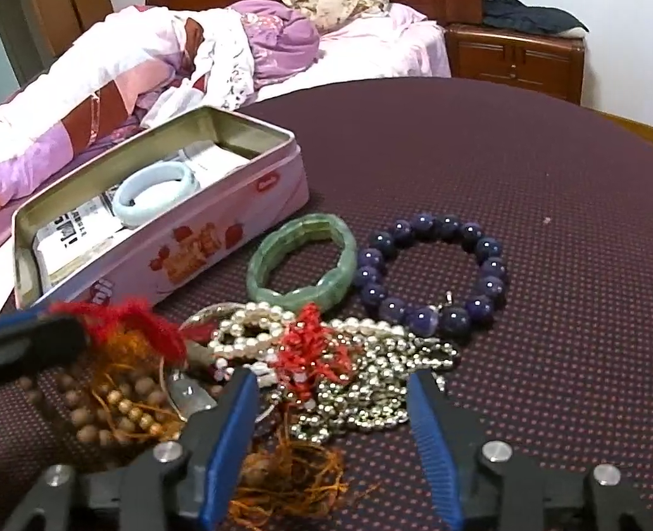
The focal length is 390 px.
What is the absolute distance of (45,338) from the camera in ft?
0.327

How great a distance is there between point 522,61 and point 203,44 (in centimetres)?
107.9

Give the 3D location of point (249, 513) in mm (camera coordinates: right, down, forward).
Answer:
(-29, 92, 122)

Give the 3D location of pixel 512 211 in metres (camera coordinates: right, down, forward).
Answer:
(0.114, -0.034, 0.218)

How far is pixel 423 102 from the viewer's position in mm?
347

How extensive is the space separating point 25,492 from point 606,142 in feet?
1.536

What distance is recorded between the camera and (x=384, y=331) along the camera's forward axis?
0.529ft

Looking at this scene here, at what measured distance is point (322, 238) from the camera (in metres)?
0.229

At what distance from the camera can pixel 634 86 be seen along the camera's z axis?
1.201 meters

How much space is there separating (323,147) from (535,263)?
19.5 centimetres

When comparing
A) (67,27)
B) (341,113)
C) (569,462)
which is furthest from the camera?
(67,27)

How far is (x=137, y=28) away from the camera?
2.396 ft

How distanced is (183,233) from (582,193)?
25.3 cm

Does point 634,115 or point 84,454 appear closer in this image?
point 84,454

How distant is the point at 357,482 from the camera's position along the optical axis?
0.416 ft

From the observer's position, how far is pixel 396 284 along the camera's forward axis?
19.4 cm

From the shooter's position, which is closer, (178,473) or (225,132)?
(178,473)

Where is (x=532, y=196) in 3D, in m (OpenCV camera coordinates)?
(0.133, -0.046, 0.225)

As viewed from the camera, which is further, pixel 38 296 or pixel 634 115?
pixel 634 115

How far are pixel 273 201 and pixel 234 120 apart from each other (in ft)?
0.331

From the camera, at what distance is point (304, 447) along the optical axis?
5.48 inches

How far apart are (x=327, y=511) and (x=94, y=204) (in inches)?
11.81

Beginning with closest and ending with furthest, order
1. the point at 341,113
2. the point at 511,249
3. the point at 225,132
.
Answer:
the point at 511,249 → the point at 225,132 → the point at 341,113
